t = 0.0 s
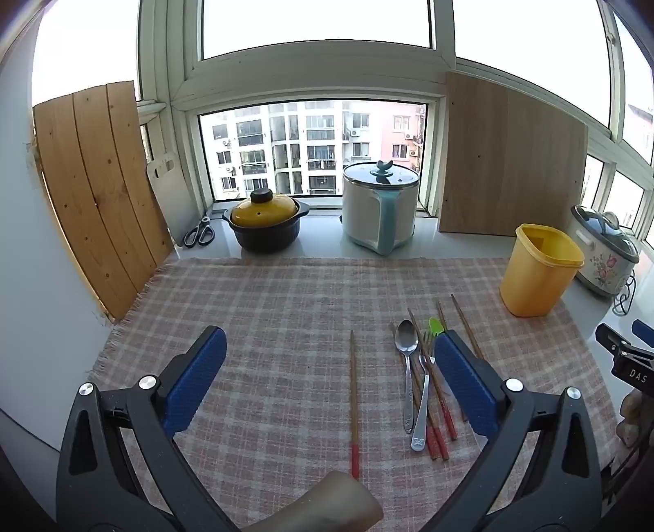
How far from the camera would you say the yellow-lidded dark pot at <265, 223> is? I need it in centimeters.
49.4
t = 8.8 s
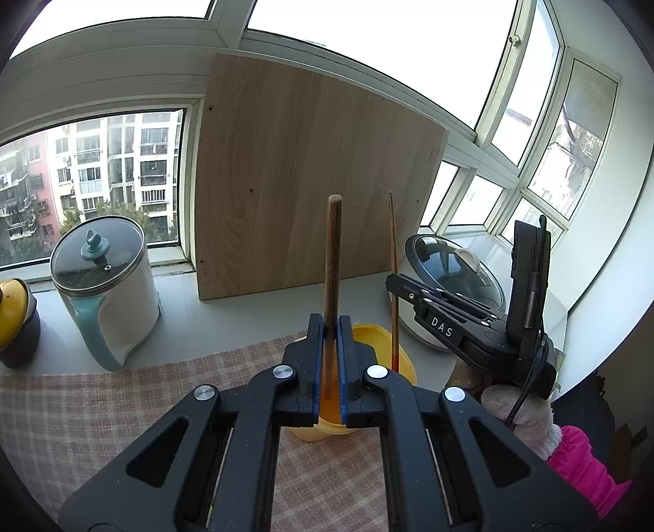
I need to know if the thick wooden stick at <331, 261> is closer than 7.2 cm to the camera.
nope
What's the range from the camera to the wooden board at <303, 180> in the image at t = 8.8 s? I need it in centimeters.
40.9
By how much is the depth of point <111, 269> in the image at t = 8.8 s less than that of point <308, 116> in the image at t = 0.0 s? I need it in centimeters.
36.2
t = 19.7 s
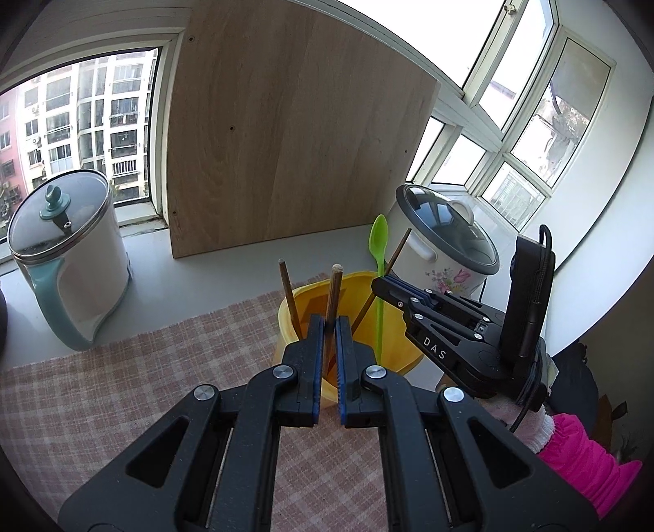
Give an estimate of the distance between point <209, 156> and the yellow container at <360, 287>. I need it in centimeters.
26.5
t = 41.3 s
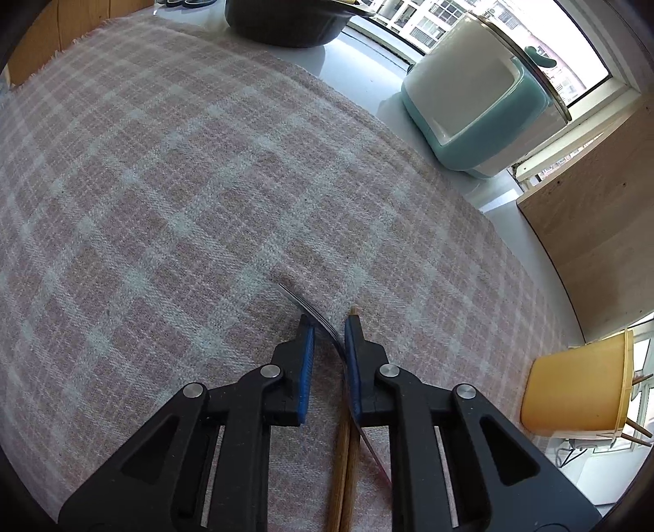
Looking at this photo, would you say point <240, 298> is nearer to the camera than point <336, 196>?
yep
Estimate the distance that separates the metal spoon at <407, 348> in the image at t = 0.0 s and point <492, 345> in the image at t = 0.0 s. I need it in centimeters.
15.4
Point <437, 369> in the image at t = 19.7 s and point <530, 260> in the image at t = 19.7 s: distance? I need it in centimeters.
35.0
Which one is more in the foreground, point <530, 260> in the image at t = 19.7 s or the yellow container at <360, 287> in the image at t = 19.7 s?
point <530, 260> in the image at t = 19.7 s
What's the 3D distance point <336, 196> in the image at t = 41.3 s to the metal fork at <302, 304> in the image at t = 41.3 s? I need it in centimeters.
7.5
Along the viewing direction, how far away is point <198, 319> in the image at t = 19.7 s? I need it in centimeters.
30.5
